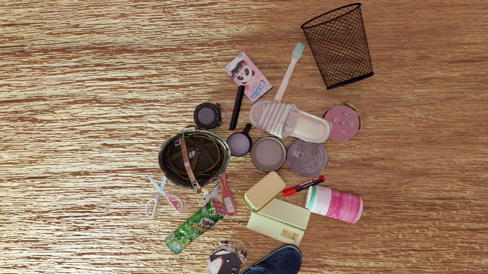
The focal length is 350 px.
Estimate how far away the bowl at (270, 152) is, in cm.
114.6
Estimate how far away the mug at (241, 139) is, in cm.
113.8
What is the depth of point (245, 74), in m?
1.141
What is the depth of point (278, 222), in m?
1.137
